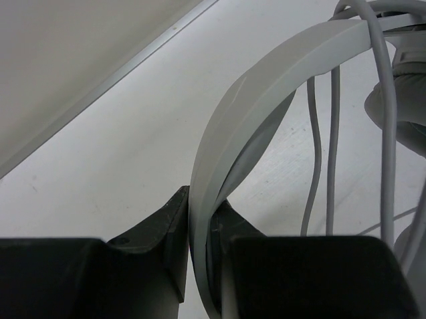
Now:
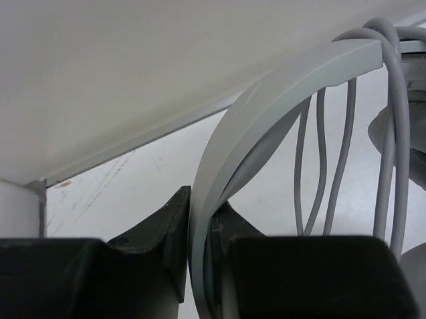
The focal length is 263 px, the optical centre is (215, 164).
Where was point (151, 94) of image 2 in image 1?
out of view
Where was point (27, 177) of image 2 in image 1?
out of view
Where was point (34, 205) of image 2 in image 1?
out of view
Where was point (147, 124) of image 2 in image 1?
[8, 146]
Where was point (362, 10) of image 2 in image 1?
out of view
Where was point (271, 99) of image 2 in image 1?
moved
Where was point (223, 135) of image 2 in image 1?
moved
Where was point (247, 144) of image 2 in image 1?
moved
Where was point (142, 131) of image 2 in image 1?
[5, 156]
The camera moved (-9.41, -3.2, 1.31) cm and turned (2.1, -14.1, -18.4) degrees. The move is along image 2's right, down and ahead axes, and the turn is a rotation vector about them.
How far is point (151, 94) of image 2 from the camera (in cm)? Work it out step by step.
In image 1: out of view, so can't triangulate
Depth by eye: about 50.7 cm
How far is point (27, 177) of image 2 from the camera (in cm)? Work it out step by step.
In image 1: out of view, so can't triangulate
Depth by eye: about 64.1 cm
